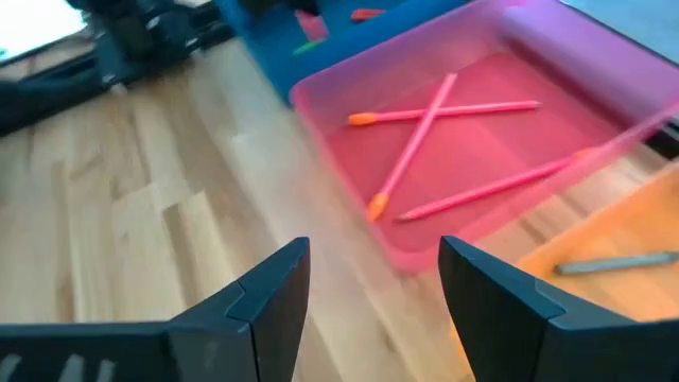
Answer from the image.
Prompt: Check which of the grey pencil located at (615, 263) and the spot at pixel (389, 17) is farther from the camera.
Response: It's the spot at pixel (389, 17).

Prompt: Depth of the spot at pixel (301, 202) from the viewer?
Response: Depth: 317 millimeters.

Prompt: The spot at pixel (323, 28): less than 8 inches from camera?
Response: no

